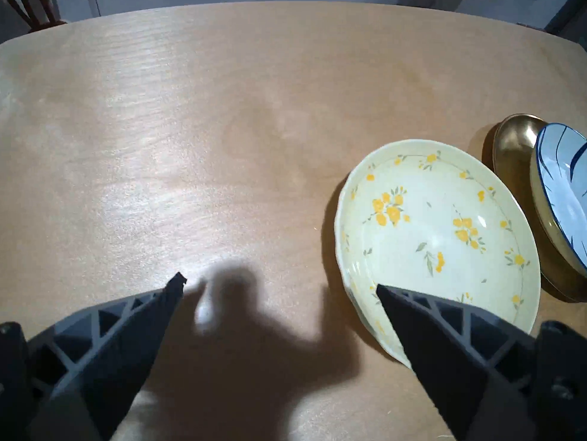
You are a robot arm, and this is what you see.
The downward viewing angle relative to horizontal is 67 degrees.
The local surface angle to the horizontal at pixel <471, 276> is 3 degrees.
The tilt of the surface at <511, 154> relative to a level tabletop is 3 degrees.
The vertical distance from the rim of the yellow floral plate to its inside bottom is 3 centimetres.
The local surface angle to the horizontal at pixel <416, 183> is 23 degrees.
